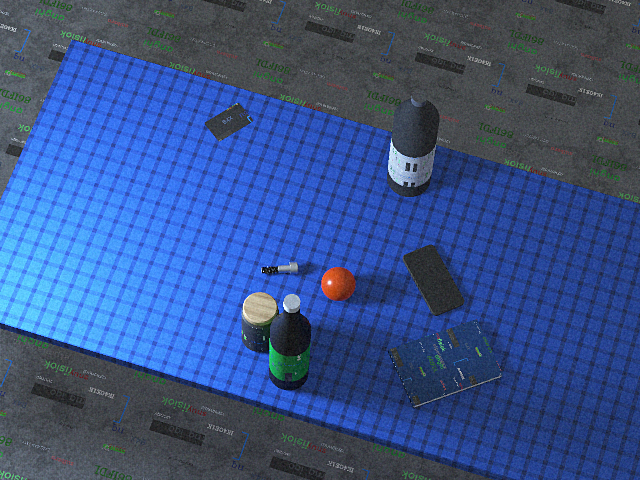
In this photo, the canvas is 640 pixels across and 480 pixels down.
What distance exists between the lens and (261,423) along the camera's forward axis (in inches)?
205.43

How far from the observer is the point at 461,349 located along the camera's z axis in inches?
174.90

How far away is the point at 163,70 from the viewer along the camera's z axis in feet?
15.54

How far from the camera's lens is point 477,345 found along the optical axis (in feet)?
14.59

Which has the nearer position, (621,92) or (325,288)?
(325,288)

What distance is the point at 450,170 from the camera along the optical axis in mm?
4644

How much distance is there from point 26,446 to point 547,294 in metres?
1.33

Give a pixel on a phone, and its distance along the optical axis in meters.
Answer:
(433, 280), 4.516 meters

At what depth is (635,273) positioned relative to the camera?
179.00 inches

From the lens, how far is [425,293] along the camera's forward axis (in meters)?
4.50

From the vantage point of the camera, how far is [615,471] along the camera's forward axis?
4.34 m

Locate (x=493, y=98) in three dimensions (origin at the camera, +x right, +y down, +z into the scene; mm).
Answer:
(424, -346, 5648)

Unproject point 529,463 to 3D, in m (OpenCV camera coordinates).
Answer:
(0.394, 0.420, 4.347)

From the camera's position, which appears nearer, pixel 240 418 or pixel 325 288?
pixel 325 288

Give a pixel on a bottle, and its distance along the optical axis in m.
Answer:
[413, 145], 4.435 m

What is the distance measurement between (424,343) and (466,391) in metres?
0.12

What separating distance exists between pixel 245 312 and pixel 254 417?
3.044 feet

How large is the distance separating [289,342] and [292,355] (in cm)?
4.5

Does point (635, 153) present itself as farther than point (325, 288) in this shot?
Yes
